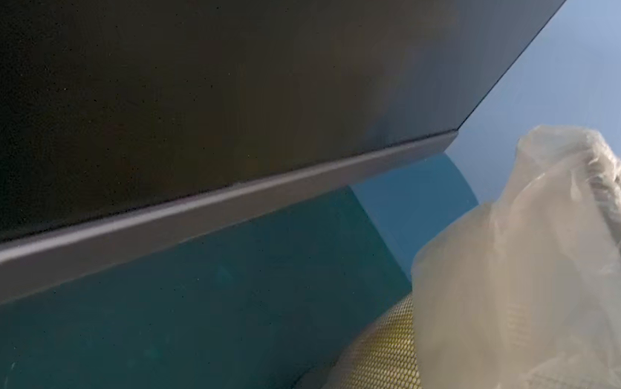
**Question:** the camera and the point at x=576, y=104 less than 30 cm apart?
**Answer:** no

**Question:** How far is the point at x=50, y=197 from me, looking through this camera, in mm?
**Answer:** It's roughly 111 mm from the lens.

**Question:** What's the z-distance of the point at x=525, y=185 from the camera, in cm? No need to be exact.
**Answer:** Roughly 21 cm.

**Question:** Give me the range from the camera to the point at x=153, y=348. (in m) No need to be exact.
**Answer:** The point at x=153, y=348 sits about 0.33 m away.

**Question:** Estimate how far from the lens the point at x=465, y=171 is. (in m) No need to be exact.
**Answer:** Somewhere near 0.58 m.

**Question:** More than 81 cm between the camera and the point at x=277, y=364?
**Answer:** no

